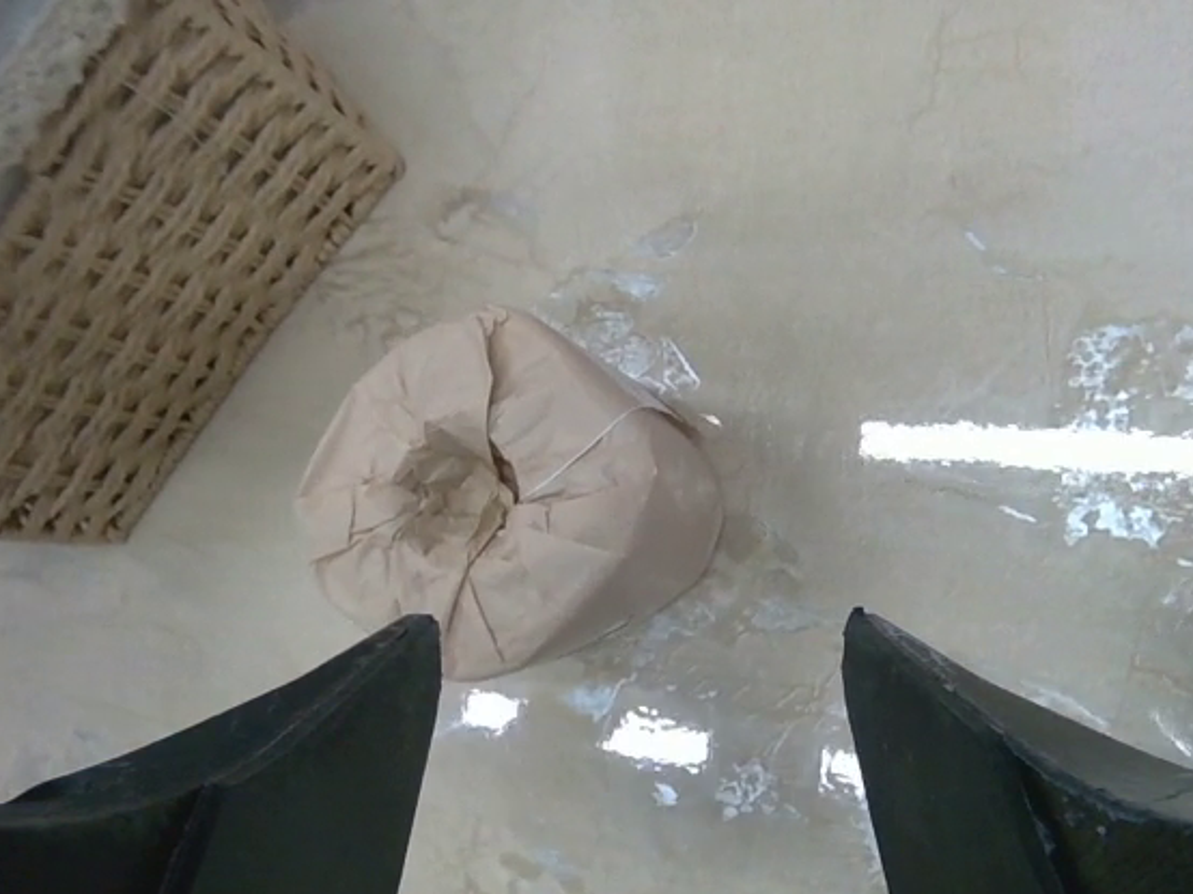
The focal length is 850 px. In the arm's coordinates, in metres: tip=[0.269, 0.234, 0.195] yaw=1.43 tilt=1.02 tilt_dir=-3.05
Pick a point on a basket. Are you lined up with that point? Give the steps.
Basket: pixel (205, 171)
Spot straight below the gripper: (811, 622)
Gap right in the image ≈ -0.207 m
Gap up in the image ≈ 0.169 m
Image right, in the arm's axes = (cos(yaw), sin(yaw)) = (cos(1.43), sin(1.43)) = (0.140, 0.990)
Image up, in the arm's axes = (-sin(yaw), cos(yaw)) = (-0.990, 0.140)
Move = gap right × image right + gap up × image up = -0.207 × (0.140, 0.990) + 0.169 × (-0.990, 0.140) = (-0.196, -0.181) m
Target = tip + move = (0.269, 0.234) + (-0.196, -0.181) = (0.073, 0.053) m
Length of the move = √((-0.196)² + (-0.181)²) = 0.267 m
Lined up (within 0.02 m)? 0.267 ≥ 0.02, so no
